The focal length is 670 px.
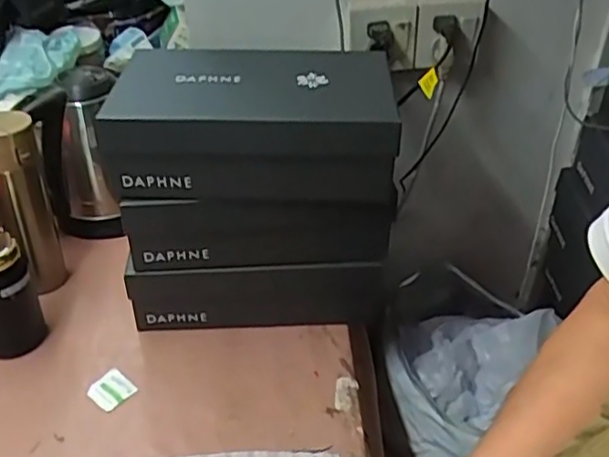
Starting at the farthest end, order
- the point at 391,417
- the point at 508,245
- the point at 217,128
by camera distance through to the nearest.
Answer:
the point at 508,245, the point at 391,417, the point at 217,128

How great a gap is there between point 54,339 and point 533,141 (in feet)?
2.511

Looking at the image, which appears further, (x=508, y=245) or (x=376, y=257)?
(x=508, y=245)

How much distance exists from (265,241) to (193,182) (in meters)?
0.109

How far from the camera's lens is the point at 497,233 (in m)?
1.112

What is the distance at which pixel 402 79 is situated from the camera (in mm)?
870

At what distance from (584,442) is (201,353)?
560 mm

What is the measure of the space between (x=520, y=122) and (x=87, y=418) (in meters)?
0.744

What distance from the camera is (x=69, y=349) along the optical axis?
0.773m

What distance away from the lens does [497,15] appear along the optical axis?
877 mm

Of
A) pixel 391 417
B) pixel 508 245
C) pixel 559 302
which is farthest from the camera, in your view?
pixel 508 245

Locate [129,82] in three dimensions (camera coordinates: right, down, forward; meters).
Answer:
(-0.203, -0.169, 0.763)

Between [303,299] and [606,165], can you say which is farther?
[606,165]

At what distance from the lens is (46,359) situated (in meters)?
0.755

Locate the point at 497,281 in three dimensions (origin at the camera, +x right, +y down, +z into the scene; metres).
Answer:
(0.328, 0.091, 1.153)

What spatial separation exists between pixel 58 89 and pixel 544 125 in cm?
72.3

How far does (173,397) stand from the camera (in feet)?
2.384

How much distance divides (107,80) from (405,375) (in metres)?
0.551

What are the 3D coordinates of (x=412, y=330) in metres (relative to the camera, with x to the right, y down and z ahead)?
(0.168, 0.159, 1.048)

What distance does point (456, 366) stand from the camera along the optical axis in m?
0.865

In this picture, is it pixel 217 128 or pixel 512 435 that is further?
pixel 217 128

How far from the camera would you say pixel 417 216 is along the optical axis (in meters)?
0.993

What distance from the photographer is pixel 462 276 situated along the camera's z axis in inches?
41.83
